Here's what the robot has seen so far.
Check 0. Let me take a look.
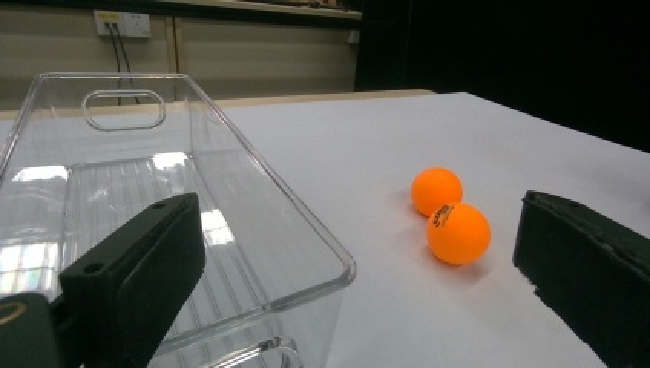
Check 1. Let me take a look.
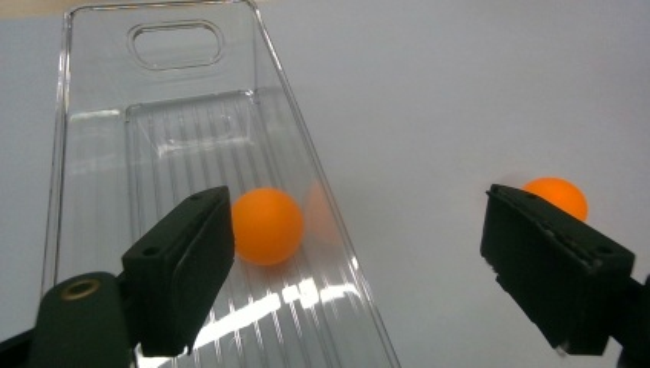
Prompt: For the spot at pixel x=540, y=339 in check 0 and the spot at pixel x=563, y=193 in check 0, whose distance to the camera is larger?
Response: That would be the spot at pixel x=563, y=193 in check 0.

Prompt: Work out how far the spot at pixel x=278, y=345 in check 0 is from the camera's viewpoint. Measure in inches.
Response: Close to 4.0 in.

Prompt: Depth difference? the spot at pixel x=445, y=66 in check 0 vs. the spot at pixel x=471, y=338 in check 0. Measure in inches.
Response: Around 41.0 in, I think.

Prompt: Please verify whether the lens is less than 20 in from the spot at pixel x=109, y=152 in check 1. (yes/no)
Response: Yes

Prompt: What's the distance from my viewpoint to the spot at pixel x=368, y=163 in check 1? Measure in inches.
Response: The depth is 9.3 in.

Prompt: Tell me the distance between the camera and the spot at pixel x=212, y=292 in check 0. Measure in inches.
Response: The camera is 7.1 in from the spot at pixel x=212, y=292 in check 0.

